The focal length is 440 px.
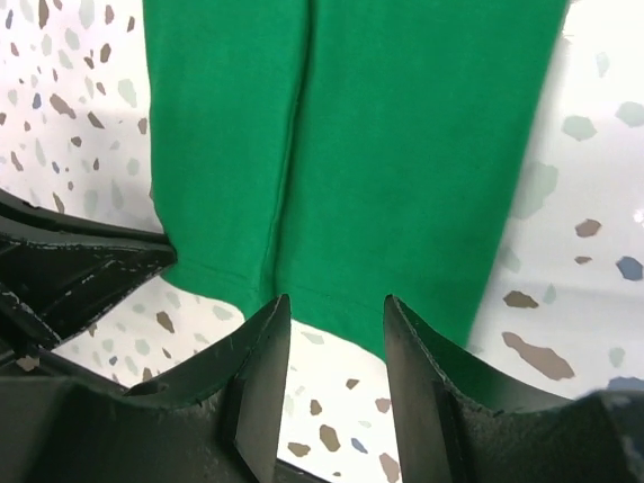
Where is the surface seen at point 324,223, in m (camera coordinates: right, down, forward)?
(0.002, -0.009, 0.220)

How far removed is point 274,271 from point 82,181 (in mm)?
189

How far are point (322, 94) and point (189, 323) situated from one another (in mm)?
190

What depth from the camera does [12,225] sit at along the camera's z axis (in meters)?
0.228

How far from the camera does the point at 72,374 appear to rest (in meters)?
0.433

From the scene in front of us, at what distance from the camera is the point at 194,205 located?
0.264 metres

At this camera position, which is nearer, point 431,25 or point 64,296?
point 431,25

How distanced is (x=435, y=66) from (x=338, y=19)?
1.91 inches

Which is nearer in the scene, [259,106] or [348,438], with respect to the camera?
[259,106]

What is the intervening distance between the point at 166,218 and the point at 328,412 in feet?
0.507

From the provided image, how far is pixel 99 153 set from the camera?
1.035 feet

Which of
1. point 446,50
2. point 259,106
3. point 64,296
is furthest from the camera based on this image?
point 64,296

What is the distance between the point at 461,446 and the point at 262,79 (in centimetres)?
19.8

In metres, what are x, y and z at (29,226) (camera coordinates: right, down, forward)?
(-0.153, -0.008, 0.236)

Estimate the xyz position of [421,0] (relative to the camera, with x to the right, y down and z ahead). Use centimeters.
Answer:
(3.8, -9.1, 16.8)

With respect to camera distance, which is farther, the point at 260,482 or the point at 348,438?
the point at 348,438

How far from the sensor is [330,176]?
21.1cm

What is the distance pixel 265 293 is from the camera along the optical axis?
0.247 meters

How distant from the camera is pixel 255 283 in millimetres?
249

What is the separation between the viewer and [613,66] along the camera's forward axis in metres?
0.144

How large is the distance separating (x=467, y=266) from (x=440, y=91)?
0.236 ft

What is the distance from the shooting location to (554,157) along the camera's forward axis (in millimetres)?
160

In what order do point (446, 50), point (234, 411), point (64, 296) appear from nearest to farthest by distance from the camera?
point (234, 411) → point (446, 50) → point (64, 296)
